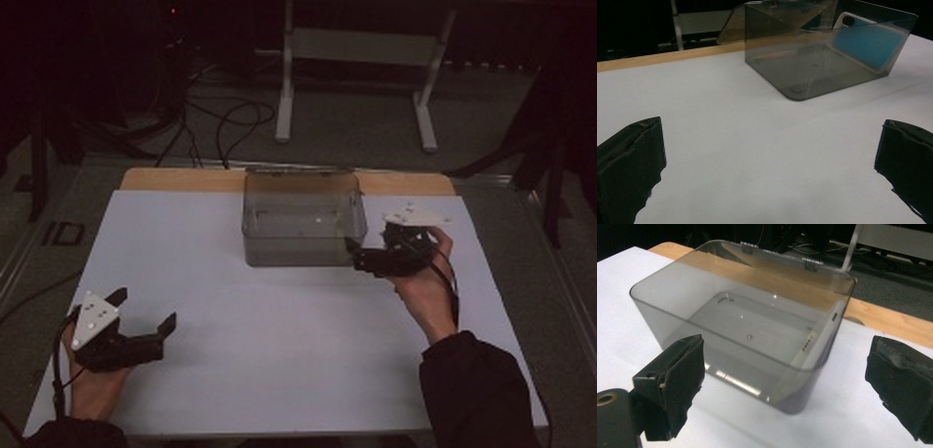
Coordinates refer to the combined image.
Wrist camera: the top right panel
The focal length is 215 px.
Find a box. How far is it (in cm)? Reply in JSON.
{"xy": [828, 50], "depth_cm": 27.2}
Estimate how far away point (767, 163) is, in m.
0.219
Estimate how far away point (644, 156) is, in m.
0.073
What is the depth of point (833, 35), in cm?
26.1
